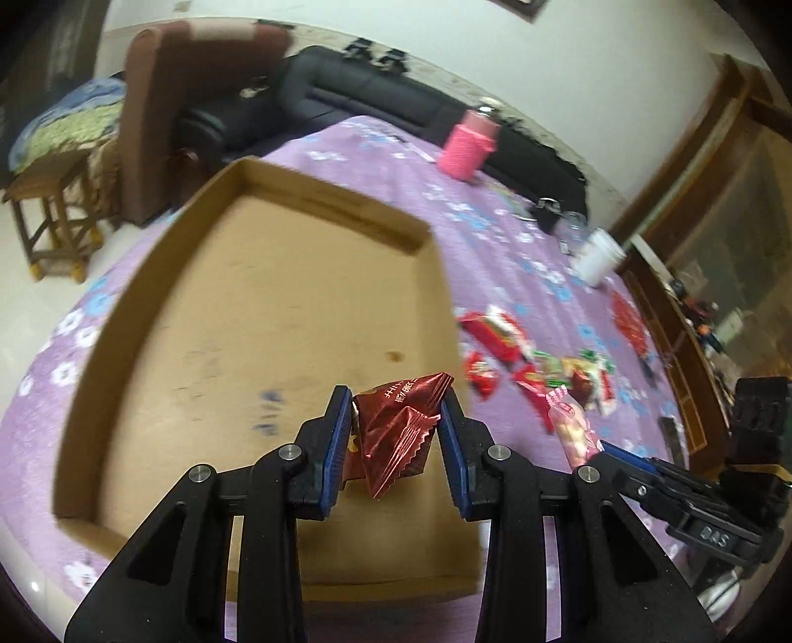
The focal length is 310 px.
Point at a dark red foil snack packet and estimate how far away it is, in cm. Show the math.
Position in the image: (399, 426)
Edge pixels: (357, 417), (430, 442)
Apparent span = sqrt((430 - 357)^2 + (442 - 417)^2) = 77 px
True span ≈ 2.9 cm
Distance from the camera = focal length * true span / apparent span = 310 * 2.9 / 77 = 11.7 cm
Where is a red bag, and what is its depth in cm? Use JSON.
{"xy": [629, 317], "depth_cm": 53.5}
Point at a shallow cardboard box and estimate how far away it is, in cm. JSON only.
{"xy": [268, 307], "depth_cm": 19.6}
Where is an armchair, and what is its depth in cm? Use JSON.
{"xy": [198, 99], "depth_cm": 82.3}
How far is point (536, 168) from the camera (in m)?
1.354
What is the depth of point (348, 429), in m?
0.101
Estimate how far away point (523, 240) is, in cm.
49.1
